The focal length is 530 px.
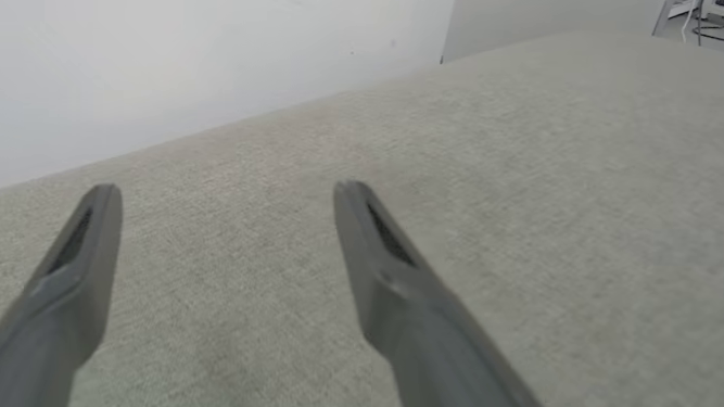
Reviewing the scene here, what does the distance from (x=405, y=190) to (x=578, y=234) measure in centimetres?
6.7

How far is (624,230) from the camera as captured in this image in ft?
0.81

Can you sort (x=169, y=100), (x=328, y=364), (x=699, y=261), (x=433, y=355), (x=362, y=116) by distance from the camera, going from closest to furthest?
(x=433, y=355)
(x=328, y=364)
(x=699, y=261)
(x=362, y=116)
(x=169, y=100)

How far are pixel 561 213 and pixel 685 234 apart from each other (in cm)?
4.6

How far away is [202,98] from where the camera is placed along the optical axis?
1.482 feet

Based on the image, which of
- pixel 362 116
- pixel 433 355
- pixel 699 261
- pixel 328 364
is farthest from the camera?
pixel 362 116

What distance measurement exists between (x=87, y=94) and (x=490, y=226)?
29.8 cm

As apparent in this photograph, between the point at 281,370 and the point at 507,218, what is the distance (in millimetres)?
120

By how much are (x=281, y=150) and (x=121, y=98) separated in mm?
195

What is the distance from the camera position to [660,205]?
267mm

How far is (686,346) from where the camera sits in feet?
0.65

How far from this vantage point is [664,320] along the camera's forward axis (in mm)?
207

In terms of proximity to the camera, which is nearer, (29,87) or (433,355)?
(433,355)

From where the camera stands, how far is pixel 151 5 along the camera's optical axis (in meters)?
0.37

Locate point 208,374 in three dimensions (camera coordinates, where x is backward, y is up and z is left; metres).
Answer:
(-0.160, -0.050, 0.045)

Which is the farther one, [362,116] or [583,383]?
[362,116]

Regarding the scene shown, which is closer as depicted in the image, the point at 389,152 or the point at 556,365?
the point at 556,365

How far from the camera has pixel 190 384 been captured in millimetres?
156

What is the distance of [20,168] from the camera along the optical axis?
1.149 ft

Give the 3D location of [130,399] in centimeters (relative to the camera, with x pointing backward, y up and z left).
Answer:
(-14.9, -5.6, 6.4)

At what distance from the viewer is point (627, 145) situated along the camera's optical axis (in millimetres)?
315

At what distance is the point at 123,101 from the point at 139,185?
0.19m

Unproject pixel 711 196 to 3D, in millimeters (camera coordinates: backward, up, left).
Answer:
(-280, 5, -152)
